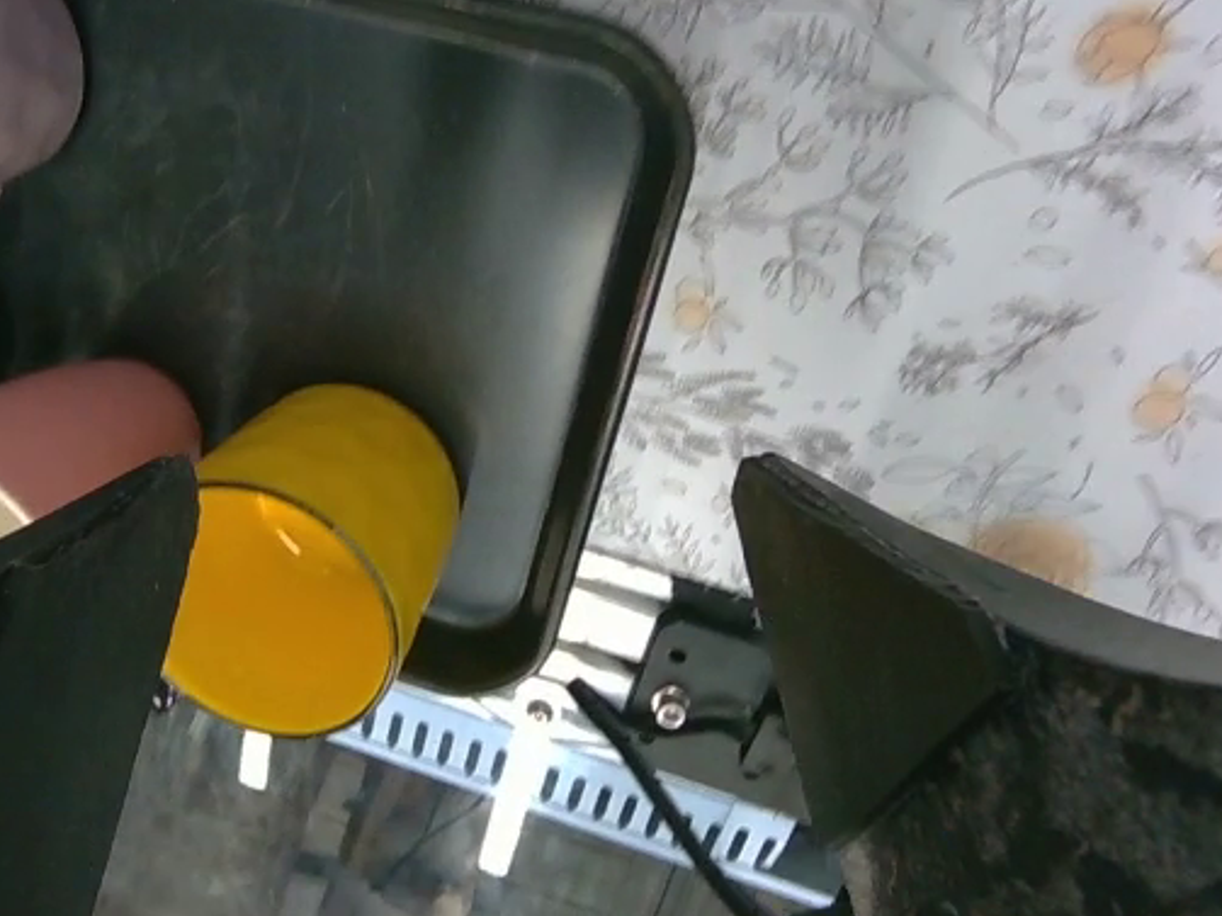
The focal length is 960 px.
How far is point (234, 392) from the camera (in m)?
0.352
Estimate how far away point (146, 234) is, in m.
0.339
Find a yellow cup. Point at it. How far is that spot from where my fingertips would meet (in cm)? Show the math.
Where the fingertips would meet: at (465, 475), depth ≈ 14.9 cm
Yellow cup: at (312, 560), depth ≈ 31.8 cm
Forward = object depth - fingertip depth = 31.8 - 14.9 = 16.9 cm
Right of the fingertips ≈ -5.2 cm
Down from the fingertips ≈ 5.0 cm
Straight-line distance = √(forward² + right² + down²) = √(16.9² + (-5.2)² + 5.0²) = 18.4 cm
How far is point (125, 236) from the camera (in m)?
0.341
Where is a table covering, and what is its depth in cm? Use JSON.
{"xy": [900, 127], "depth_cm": 26.9}
